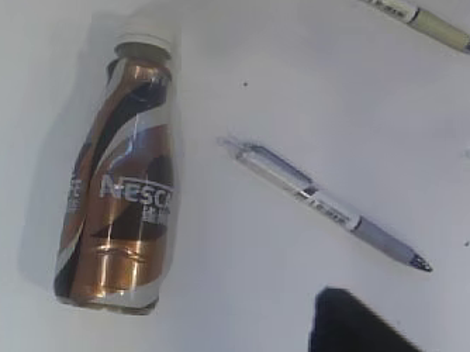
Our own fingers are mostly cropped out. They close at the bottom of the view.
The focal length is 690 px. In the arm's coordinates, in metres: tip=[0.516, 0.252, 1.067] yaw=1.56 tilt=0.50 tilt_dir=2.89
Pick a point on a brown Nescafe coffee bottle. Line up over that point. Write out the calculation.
Brown Nescafe coffee bottle: pixel (113, 251)
Going straight down, the gripper lands at: (84, 272)
Error right in the picture ≈ 0.014 m
Error up in the picture ≈ 0.011 m
Picture right, in the arm's axes = (cos(yaw), sin(yaw)) = (cos(1.56), sin(1.56)) = (0.011, 1.000)
Picture up, in the arm's axes = (-sin(yaw), cos(yaw)) = (-1.000, 0.011)
Move = error right × picture right + error up × picture up = 0.014 × (0.011, 1.000) + 0.011 × (-1.000, 0.011) = (-0.011, 0.014) m
New position = tip + move = (0.516, 0.252) + (-0.011, 0.014) = (0.505, 0.266) m
Length of the move = √((-0.011)² + 0.014²) = 0.018 m
Lined up already (within 0.02 m)? 0.018 < 0.02, so yes
